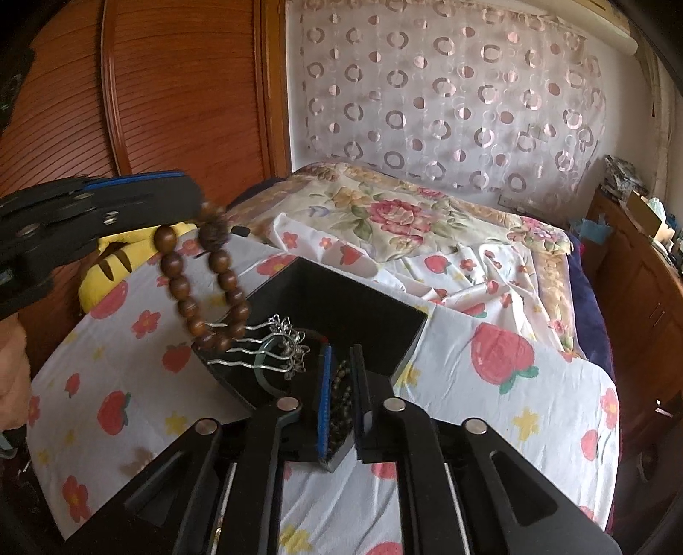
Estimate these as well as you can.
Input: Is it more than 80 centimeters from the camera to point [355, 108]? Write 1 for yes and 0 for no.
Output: 1
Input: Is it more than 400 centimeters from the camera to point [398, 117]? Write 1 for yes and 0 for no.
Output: 0
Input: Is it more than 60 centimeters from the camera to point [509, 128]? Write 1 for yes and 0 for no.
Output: 1
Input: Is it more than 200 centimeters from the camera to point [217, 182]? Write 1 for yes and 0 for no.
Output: 0
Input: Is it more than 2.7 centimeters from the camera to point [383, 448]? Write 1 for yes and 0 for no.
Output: 1
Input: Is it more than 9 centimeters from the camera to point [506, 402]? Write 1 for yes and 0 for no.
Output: 1
